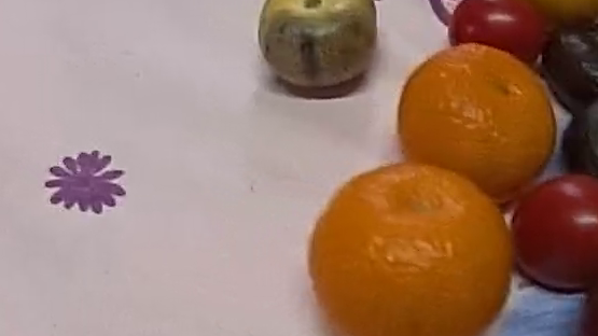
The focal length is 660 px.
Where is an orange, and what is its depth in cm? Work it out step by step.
Location: (406, 248)
Endpoints: (309, 263), (512, 263)
Span in the image = 512 - 309 = 203 px
Real span: about 4.5 cm
Distance = focal length * real span / span in the image = 660 * 4.5 / 203 = 14.6 cm
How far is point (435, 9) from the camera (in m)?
0.241
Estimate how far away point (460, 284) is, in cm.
13.6
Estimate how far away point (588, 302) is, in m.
0.142
